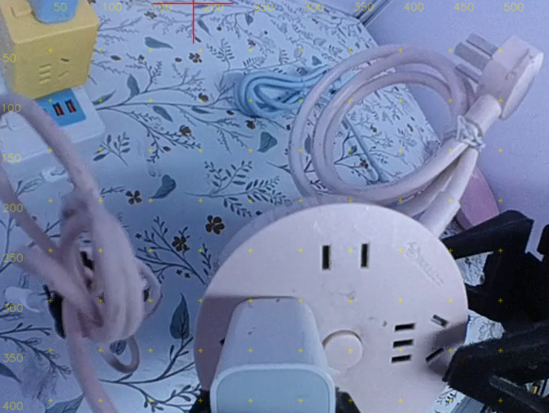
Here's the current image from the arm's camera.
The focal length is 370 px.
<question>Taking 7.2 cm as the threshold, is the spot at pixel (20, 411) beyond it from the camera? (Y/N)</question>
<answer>Y.</answer>
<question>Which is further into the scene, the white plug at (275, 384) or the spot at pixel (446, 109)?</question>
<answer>The spot at pixel (446, 109).</answer>
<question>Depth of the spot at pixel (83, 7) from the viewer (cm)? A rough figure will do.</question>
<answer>20 cm.</answer>
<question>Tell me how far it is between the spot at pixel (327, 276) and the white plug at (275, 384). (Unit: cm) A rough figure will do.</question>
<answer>5 cm.</answer>
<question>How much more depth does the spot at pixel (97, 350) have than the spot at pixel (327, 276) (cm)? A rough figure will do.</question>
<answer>9 cm.</answer>
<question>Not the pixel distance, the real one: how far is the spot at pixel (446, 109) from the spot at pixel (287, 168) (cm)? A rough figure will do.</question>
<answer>49 cm.</answer>
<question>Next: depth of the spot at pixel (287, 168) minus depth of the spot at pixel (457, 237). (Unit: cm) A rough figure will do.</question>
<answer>19 cm.</answer>
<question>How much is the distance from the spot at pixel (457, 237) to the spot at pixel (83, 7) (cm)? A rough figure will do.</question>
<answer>27 cm.</answer>
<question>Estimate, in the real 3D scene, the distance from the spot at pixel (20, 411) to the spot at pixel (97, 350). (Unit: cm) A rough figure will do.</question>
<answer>6 cm.</answer>
